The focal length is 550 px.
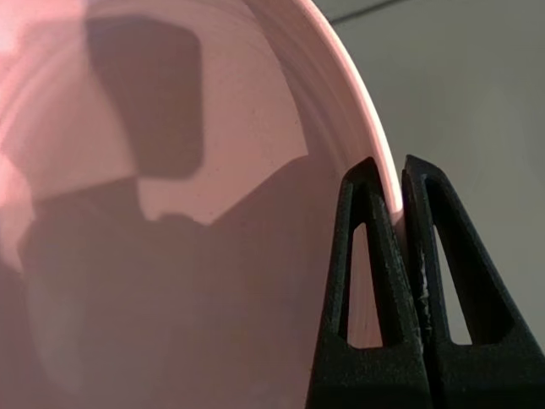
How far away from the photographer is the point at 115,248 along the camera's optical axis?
0.20m

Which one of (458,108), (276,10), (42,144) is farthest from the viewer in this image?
(458,108)

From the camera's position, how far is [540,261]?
316 mm

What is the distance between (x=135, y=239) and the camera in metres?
0.20

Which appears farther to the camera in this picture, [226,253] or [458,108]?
[458,108]

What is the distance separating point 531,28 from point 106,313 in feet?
0.84

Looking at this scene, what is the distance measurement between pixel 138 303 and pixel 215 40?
91mm

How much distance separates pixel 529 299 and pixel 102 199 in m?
0.26

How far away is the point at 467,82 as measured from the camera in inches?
12.89

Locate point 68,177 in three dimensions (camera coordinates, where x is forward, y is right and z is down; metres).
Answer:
(0.207, -0.071, -0.009)

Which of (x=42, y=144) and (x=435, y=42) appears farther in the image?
(x=435, y=42)

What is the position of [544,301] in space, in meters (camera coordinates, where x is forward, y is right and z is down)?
(0.320, 0.168, 0.061)

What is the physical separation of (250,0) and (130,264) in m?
0.10

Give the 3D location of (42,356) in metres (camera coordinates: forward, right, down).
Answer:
(0.208, -0.081, 0.054)

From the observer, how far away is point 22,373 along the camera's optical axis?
209 millimetres

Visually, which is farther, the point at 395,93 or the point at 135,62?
the point at 395,93

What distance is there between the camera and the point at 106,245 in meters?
0.20

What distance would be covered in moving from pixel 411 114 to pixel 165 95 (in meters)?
0.23

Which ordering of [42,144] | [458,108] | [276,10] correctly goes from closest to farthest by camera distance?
[276,10] → [42,144] → [458,108]

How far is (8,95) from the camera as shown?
20.5 centimetres

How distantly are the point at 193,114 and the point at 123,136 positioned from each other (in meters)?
0.03

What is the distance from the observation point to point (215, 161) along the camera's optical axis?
176mm

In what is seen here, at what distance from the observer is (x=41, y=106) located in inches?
8.03
